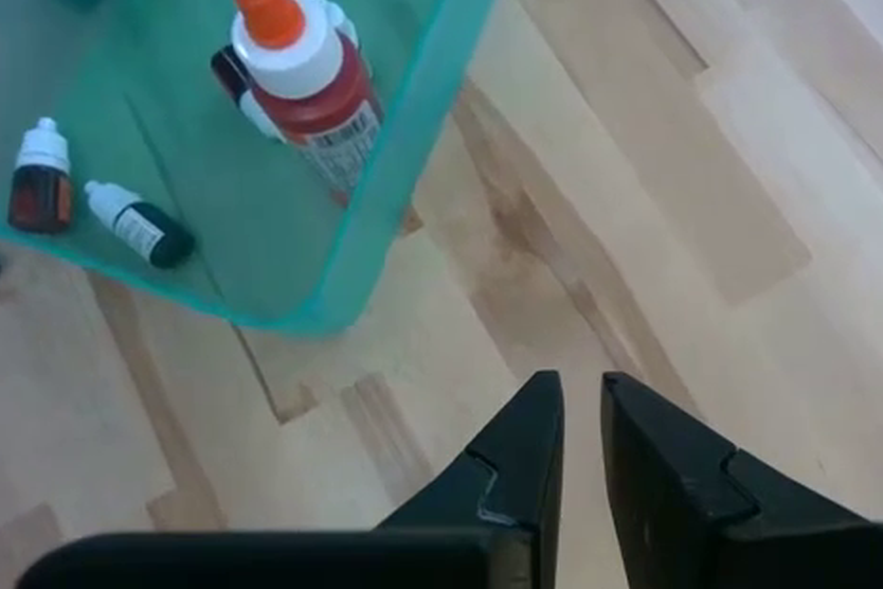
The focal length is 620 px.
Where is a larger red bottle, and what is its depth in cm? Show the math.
Position in the image: (315, 95)
Endpoints: (258, 98), (347, 38)
Apparent span = √((347 − 258)² + (98 − 38)²) = 107 px
True span ≈ 3.3 cm
Distance from the camera = focal length × true span ÷ apparent span = 620 × 3.3 ÷ 107 = 19.1 cm
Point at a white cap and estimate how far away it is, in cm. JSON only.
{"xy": [46, 144], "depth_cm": 24.9}
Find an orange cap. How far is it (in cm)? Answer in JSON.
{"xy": [273, 12], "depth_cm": 16.0}
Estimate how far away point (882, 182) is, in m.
0.263
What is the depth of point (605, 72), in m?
0.276
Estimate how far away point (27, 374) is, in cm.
24.4
